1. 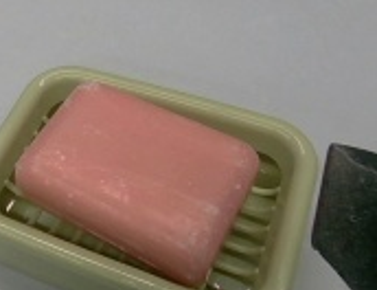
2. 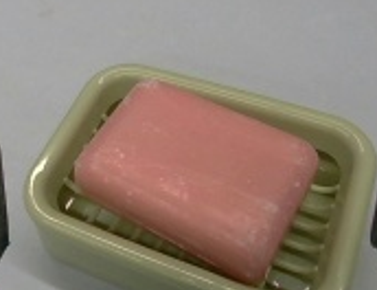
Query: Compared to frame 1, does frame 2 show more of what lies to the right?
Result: No
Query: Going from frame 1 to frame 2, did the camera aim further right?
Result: No
